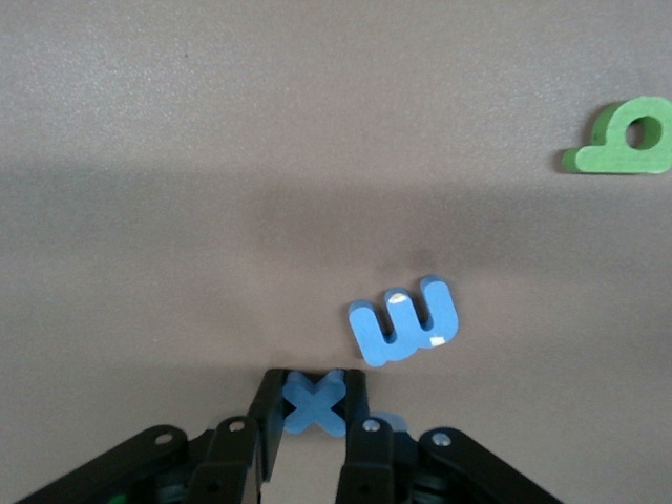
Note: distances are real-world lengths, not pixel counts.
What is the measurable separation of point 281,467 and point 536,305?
0.117m

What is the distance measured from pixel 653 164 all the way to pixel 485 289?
0.067 metres

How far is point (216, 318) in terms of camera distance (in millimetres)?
148

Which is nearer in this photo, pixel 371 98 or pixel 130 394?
pixel 371 98

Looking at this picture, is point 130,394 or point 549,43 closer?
point 549,43

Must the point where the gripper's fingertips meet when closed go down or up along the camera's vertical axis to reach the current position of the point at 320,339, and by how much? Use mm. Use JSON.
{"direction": "up", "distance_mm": 31}

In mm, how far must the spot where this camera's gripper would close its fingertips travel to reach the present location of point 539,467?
95

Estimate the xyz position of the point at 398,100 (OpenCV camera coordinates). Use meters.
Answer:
(0.019, -0.051, 0.132)

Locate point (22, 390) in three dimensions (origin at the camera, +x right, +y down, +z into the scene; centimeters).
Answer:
(-12.0, 5.1, 15.3)

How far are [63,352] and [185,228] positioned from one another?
0.068 metres

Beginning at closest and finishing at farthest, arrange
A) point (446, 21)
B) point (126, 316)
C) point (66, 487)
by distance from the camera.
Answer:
point (66, 487) → point (446, 21) → point (126, 316)

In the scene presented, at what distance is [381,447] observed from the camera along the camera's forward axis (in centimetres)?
10.7

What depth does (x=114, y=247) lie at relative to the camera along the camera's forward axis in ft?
0.464

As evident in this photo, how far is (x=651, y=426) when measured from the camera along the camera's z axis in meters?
0.162

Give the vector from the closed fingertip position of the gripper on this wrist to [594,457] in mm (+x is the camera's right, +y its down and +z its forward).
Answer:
(115, 20, 0)

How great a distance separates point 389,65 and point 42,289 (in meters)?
0.143

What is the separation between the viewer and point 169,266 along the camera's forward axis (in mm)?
143

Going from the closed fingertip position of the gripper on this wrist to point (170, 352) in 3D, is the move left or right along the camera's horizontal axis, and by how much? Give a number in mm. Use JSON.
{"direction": "left", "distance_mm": 52}

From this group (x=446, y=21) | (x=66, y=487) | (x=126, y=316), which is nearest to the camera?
(x=66, y=487)

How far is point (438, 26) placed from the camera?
127 mm

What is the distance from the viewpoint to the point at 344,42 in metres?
0.128

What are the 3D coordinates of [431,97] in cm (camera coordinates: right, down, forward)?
(3.0, -5.2, 13.2)

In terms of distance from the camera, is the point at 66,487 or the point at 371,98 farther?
the point at 371,98

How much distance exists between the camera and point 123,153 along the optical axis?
13.4cm

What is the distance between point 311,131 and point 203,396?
0.106m

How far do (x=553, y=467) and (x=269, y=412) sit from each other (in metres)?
0.121

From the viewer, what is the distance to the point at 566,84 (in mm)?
132
